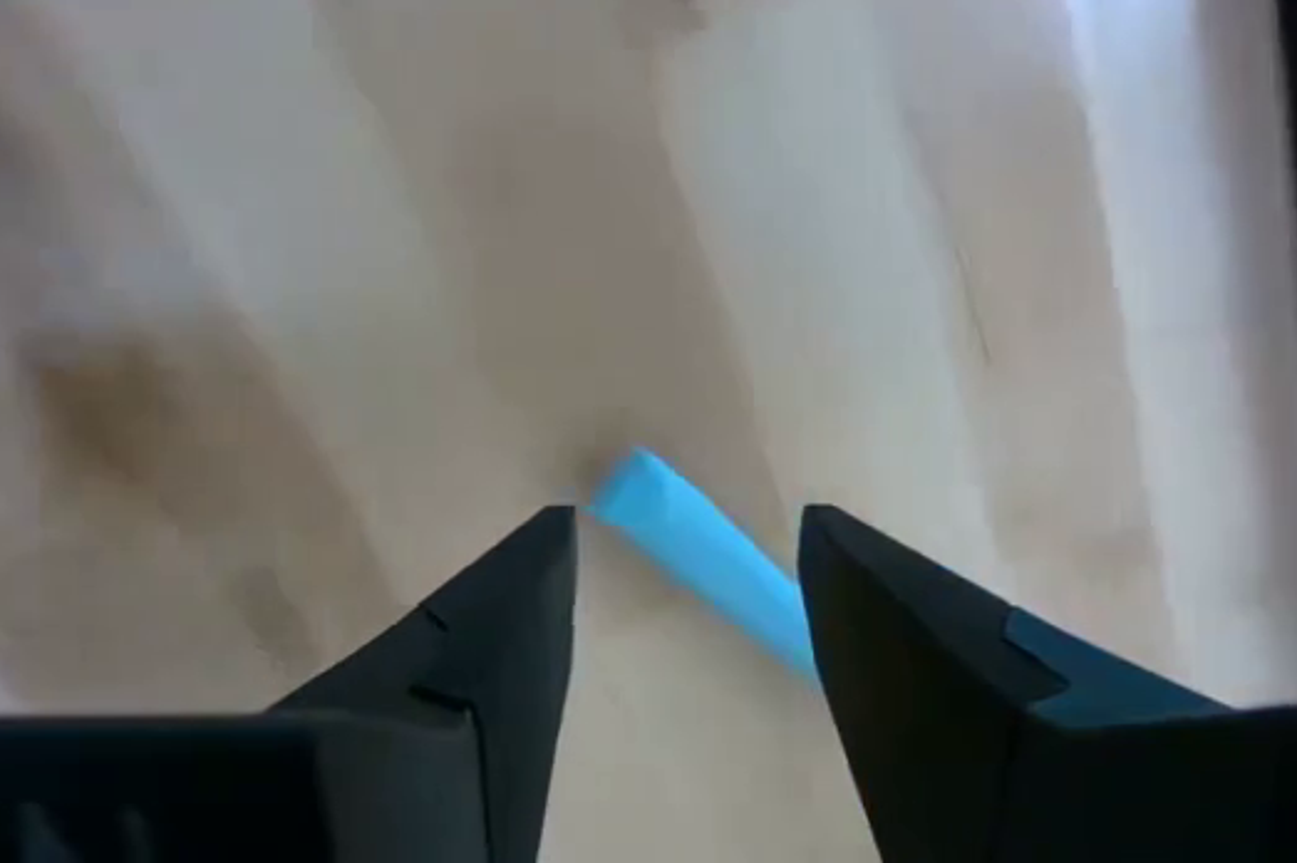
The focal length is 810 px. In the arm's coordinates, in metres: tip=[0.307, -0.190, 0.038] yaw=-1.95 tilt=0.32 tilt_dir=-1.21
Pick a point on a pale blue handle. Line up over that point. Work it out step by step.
Pale blue handle: pixel (648, 502)
Where the gripper would land: (634, 480)
Error right in the picture: about 0.003 m
Error up in the picture: about -0.004 m
Picture right, in the arm's axes = (cos(yaw), sin(yaw)) = (cos(-1.95), sin(-1.95)) = (-0.370, -0.929)
Picture up, in the arm's axes = (-sin(yaw), cos(yaw)) = (0.929, -0.370)
Move = error right * picture right + error up * picture up = 0.003 * (-0.370, -0.929) + (-0.004) * (0.929, -0.370) = (-0.005, -0.001) m
Target = tip + move = (0.307, -0.190) + (-0.005, -0.001) = (0.302, -0.191) m
Length of the move = sqrt((-0.005)^2 + (-0.001)^2) = 0.005 m
Lined up before moving (within 0.02 m)? 0.005 < 0.02, so yes
